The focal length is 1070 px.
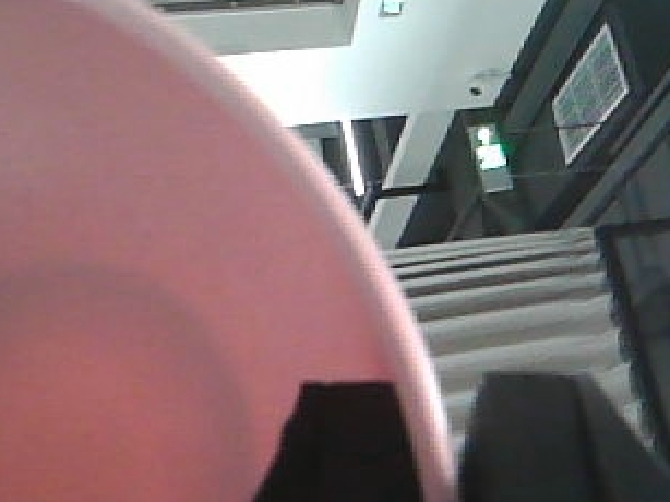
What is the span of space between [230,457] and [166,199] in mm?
38

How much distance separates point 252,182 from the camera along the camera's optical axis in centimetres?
13.4

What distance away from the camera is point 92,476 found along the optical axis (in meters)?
0.160

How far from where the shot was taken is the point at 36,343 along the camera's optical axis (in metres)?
0.159

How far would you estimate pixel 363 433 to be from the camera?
101mm

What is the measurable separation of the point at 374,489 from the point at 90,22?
0.061 m

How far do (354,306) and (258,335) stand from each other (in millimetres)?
20

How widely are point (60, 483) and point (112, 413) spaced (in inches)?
0.48

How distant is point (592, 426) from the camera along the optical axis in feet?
0.325

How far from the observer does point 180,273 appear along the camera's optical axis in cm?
15.1

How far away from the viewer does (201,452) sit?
0.157 metres

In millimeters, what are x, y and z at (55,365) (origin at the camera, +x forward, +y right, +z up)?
(159, -39, -16)

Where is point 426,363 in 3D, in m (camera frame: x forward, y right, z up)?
(0.100, 0.008, -0.010)

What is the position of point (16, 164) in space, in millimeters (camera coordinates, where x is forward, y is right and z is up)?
(149, -43, 12)

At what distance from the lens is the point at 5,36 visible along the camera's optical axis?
0.418 ft

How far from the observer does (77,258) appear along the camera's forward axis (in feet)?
0.509

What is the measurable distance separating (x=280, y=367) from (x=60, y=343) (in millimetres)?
34
